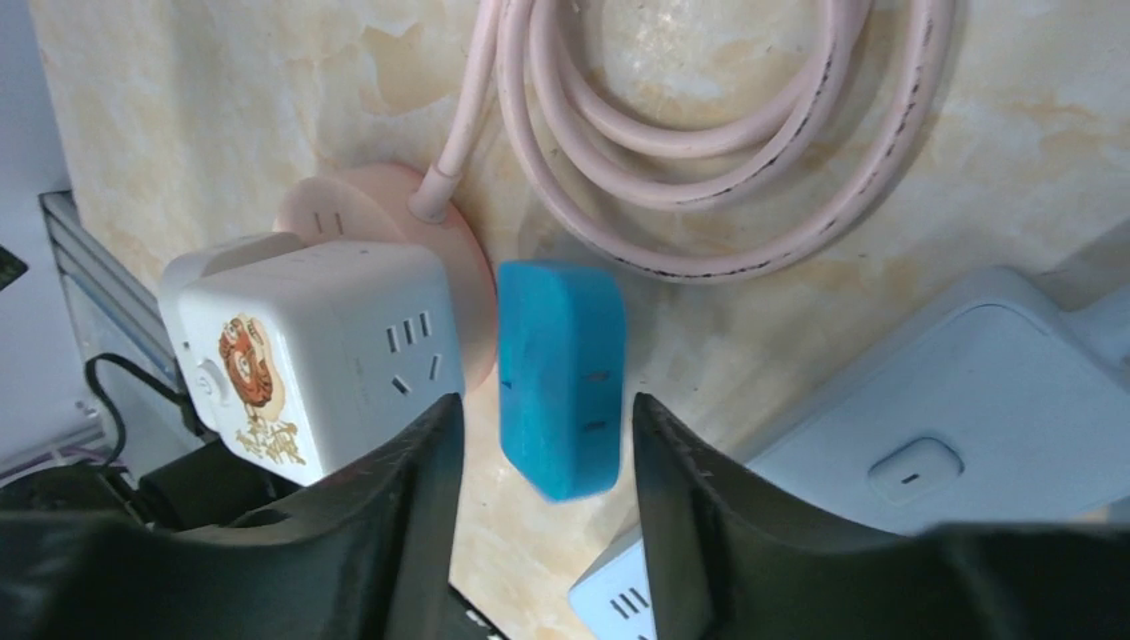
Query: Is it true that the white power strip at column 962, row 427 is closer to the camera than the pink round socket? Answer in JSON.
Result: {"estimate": "yes"}
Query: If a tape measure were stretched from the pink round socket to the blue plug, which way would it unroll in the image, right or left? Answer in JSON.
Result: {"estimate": "right"}
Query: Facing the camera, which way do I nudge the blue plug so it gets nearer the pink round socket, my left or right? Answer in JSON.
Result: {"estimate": "right"}
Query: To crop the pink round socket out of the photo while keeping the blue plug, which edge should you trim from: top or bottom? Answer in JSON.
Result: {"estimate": "top"}
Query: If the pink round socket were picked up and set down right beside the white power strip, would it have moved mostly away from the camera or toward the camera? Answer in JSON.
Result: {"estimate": "toward the camera"}
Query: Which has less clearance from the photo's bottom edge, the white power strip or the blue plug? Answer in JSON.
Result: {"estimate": "the white power strip"}
